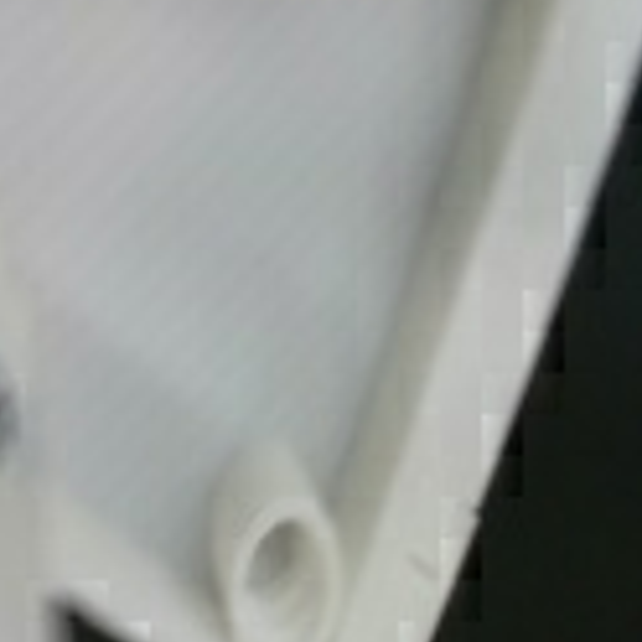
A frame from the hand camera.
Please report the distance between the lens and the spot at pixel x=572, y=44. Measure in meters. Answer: 0.231 m
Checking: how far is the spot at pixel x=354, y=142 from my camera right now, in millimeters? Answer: 241 mm
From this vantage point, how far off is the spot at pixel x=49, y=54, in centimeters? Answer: 20.8 cm
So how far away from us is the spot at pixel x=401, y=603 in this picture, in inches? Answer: 9.6 in
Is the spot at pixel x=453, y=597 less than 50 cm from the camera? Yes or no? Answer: yes
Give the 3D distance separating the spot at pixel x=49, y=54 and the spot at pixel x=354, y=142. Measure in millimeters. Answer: 87 mm
